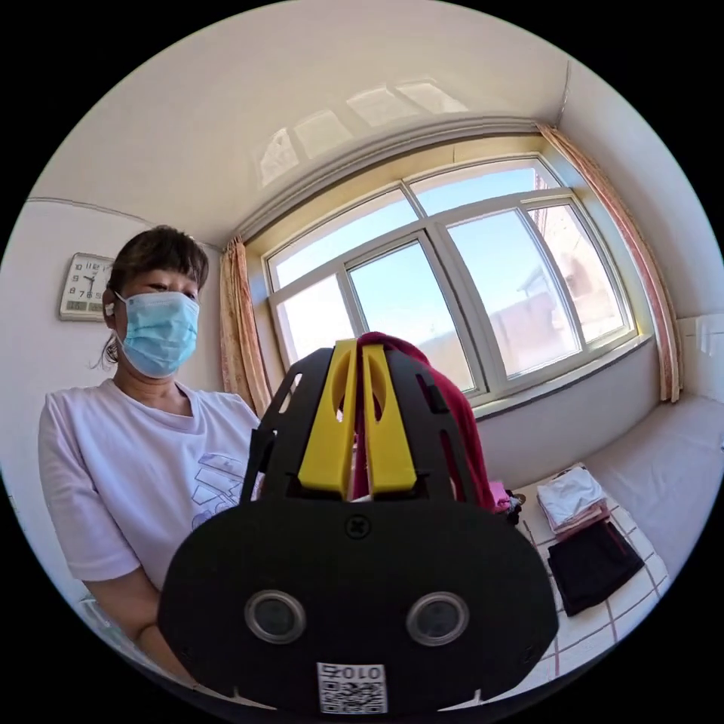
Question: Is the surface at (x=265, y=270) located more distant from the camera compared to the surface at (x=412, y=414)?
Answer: yes

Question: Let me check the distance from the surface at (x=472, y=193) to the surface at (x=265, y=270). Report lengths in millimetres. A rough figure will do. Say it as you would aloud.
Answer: one thousand nine hundred eighteen millimetres

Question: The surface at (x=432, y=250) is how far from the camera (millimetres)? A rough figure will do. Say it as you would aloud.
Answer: one thousand two hundred sixty-two millimetres

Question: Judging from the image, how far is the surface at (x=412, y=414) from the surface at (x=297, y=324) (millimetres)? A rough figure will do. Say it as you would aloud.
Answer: one thousand seven hundred three millimetres

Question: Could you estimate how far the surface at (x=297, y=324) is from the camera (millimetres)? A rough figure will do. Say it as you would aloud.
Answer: one thousand six hundred forty-eight millimetres

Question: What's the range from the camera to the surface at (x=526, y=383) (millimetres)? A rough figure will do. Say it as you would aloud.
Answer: one thousand thirty-five millimetres

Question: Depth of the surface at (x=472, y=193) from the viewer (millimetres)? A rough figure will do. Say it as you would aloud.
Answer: one thousand one hundred fifty-five millimetres

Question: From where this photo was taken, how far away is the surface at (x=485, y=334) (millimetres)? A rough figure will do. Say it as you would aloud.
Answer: one thousand one hundred fifty-eight millimetres

